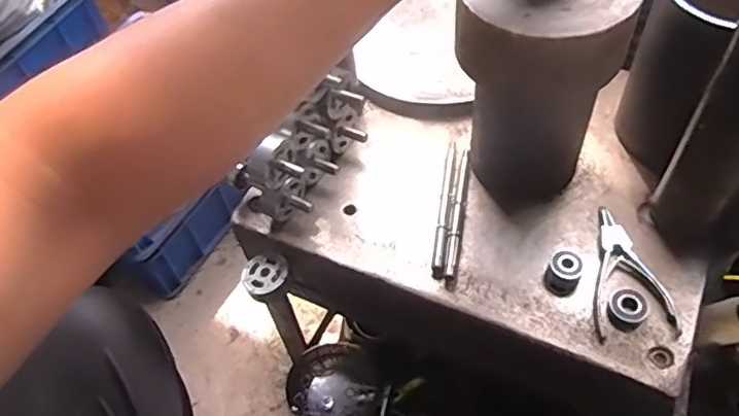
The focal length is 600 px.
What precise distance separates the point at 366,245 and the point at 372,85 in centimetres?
20.2

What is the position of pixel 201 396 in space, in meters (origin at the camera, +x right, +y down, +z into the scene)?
(-0.277, 0.311, 0.992)

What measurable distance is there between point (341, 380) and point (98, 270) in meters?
0.575

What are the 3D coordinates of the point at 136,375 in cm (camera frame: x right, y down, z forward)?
(-20.6, 14.8, 53.3)

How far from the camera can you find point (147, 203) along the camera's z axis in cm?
31.7

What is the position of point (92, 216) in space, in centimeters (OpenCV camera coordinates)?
(-13.5, 0.4, 29.3)

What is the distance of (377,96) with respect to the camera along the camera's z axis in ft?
2.304

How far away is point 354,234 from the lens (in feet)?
2.046

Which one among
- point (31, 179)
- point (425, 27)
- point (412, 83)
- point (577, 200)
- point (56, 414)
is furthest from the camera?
point (425, 27)

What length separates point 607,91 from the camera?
0.705 m

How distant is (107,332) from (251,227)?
17.9 cm

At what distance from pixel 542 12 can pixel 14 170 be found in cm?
37.9

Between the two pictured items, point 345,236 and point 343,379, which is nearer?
point 345,236

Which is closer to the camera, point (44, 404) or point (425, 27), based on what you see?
point (44, 404)

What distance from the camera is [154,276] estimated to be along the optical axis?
3.382 feet

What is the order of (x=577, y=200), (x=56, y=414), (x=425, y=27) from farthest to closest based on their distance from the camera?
1. (x=425, y=27)
2. (x=577, y=200)
3. (x=56, y=414)

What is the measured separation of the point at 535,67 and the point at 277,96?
0.231 meters

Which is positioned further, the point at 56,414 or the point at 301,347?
the point at 301,347

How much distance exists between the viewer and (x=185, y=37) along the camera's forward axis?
30.6 cm

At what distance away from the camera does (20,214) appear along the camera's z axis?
26.8 centimetres

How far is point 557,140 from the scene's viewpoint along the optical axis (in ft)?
1.916

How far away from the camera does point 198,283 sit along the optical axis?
3.686 ft

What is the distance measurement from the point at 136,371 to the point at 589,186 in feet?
1.567
